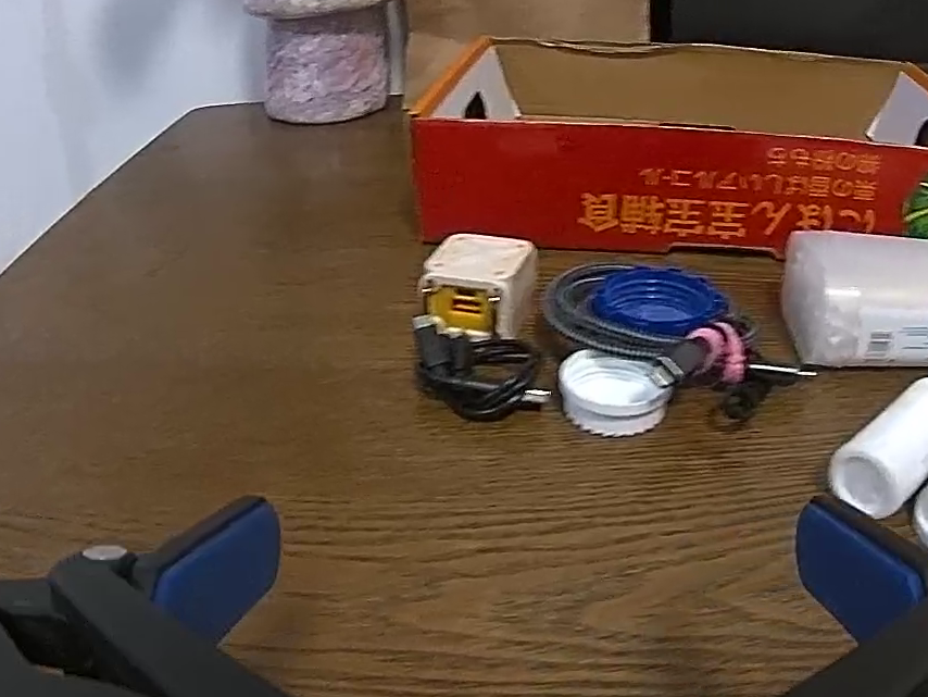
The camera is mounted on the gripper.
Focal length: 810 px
from the camera's view, the blue lid is, relative to the cube-shaped charger, on the right.
The side of the image the cube-shaped charger must move toward to reach the open red cardboard box @ column 709, row 203 is the right.
The white cap @ column 613, row 396 is the target; the vertical direction the open red cardboard box @ column 709, row 203 needs to travel in the image is down.
To sit at the horizontal centre of the frame, the white cap @ column 613, row 396 should move left.
Considering only the image's vertical axis, the way the white cap @ column 613, row 396 lies from the cube-shaped charger is down.
